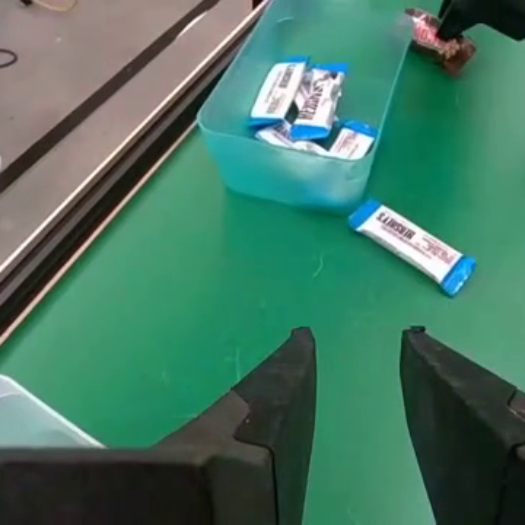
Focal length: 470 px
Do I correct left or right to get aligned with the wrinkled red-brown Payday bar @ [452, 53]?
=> right
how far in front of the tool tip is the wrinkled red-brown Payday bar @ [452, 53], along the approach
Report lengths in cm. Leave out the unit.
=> 39.0
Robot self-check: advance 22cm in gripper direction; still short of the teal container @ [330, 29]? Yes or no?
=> Yes
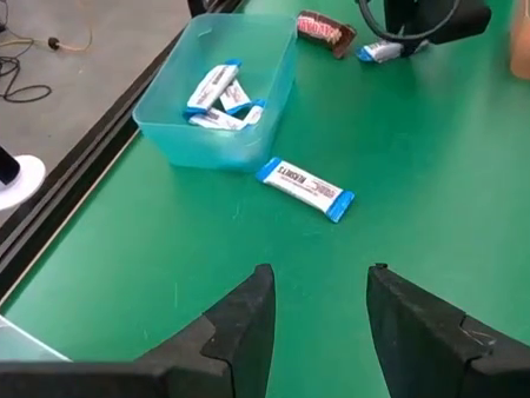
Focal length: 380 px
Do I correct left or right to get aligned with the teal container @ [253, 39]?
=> left
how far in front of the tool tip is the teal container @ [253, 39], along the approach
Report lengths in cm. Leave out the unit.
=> 39.6
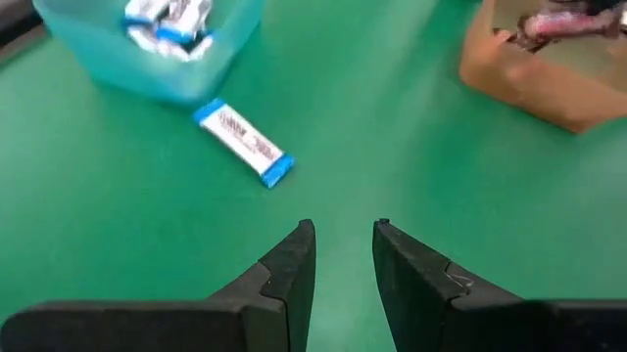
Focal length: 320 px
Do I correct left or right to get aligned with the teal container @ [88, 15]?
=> left
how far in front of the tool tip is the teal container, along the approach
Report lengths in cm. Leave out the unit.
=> 20.2
